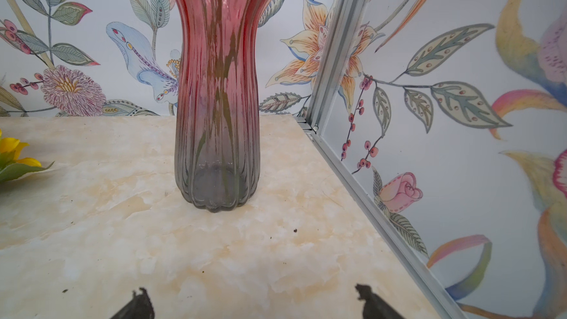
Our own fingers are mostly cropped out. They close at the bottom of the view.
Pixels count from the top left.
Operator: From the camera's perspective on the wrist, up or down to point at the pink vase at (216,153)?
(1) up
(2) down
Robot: (1) up
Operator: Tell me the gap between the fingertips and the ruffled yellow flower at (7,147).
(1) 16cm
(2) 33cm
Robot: (2) 33cm
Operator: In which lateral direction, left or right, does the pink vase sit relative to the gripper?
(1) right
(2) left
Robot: (2) left
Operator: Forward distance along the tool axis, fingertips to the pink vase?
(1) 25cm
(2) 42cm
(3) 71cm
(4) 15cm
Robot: (4) 15cm
